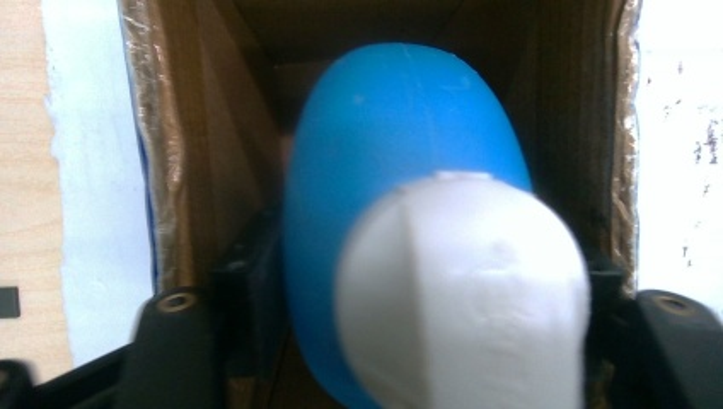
<question>ok so the spot at pixel column 156, row 172 and the spot at pixel column 75, row 339, which one is further away from the camera in this shot</question>
<answer>The spot at pixel column 75, row 339</answer>
<question>ok so the spot at pixel column 580, row 155 and the spot at pixel column 65, row 126, which one is further away from the camera in this shot</question>
<answer>The spot at pixel column 65, row 126</answer>
<question>ok so the spot at pixel column 166, row 236 and the spot at pixel column 46, row 186, which one is further away from the camera in this shot</question>
<answer>The spot at pixel column 46, row 186</answer>
<question>What's the depth of the spot at pixel column 190, row 307 in this frame?</question>
<answer>About 2.5 inches</answer>
<question>how far between the spot at pixel column 75, row 339 and the spot at pixel column 65, row 126</question>
<answer>About 5.5 inches</answer>
